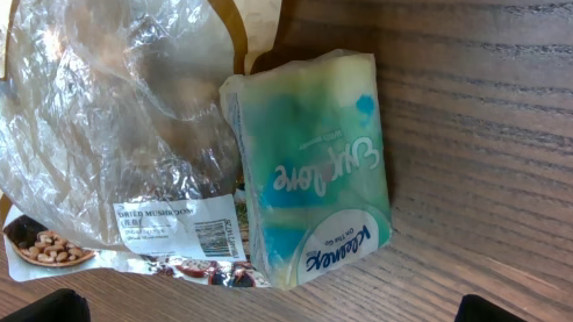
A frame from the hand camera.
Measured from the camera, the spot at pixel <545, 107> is 13.5 centimeters away.
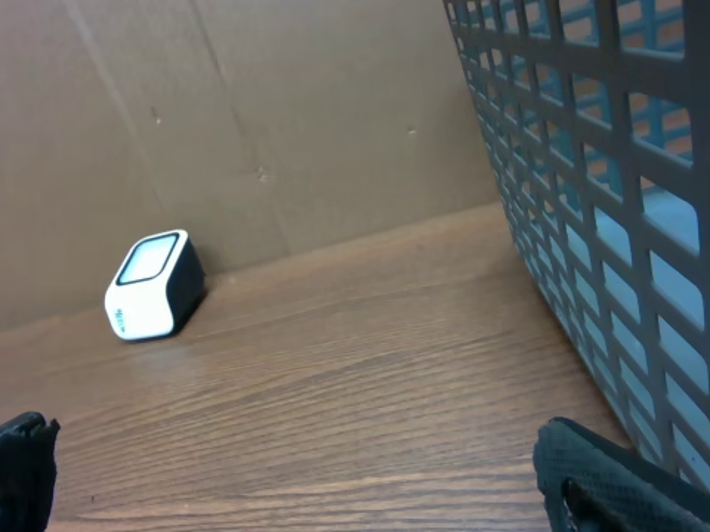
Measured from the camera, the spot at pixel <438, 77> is 54.6 centimeters away.
